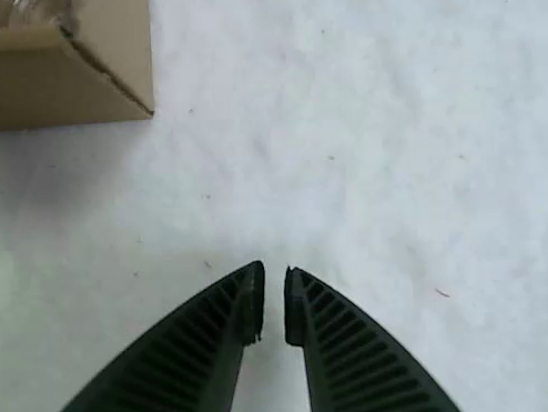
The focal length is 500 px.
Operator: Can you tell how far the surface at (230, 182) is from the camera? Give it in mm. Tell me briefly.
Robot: The surface at (230, 182) sits about 165 millimeters away.
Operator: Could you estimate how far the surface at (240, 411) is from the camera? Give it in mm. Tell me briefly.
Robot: It's 154 millimeters away.
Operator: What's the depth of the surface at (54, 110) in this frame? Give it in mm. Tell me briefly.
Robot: Roughly 151 millimeters from the viewpoint.
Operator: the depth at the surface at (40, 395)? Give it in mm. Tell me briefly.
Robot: It's about 159 millimeters away.
